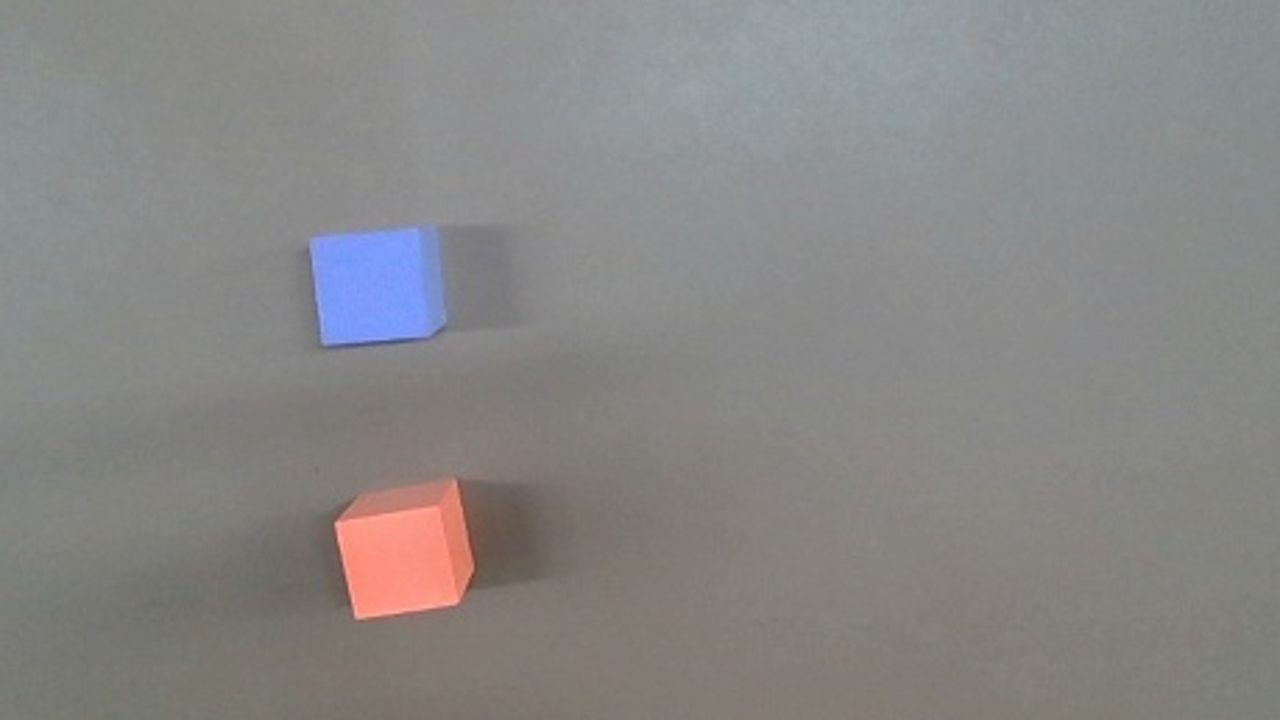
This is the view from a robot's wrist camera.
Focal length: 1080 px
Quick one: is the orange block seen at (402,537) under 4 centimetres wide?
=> No
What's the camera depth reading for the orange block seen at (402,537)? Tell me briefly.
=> Roughly 61.6 centimetres from the viewpoint.
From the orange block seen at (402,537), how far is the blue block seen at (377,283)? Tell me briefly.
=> Approximately 14.5 centimetres.
